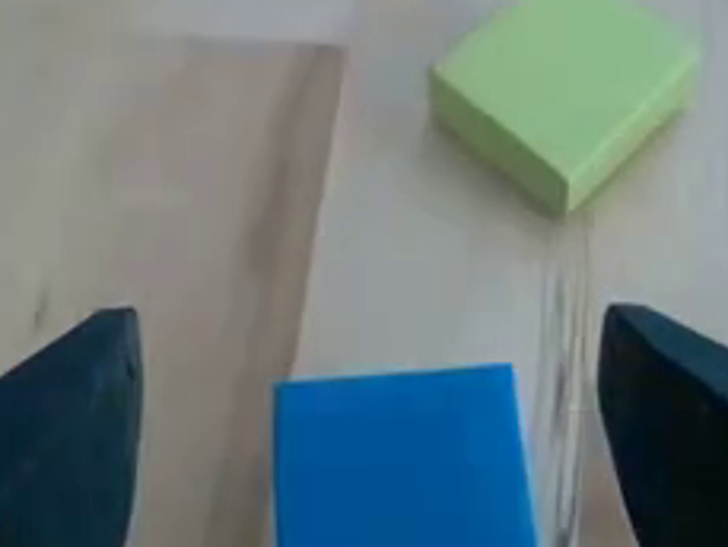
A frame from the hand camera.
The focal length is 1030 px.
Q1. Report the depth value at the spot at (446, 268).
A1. Roughly 0.166 metres

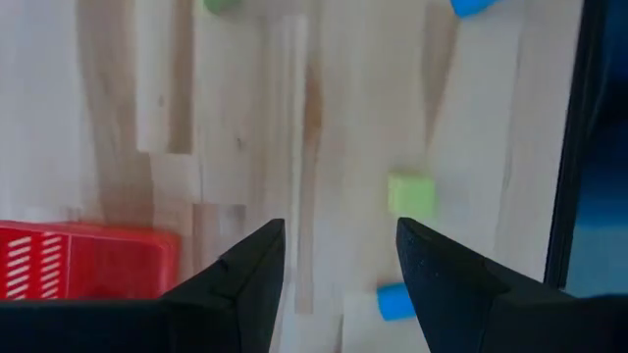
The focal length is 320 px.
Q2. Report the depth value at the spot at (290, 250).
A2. Roughly 0.270 metres

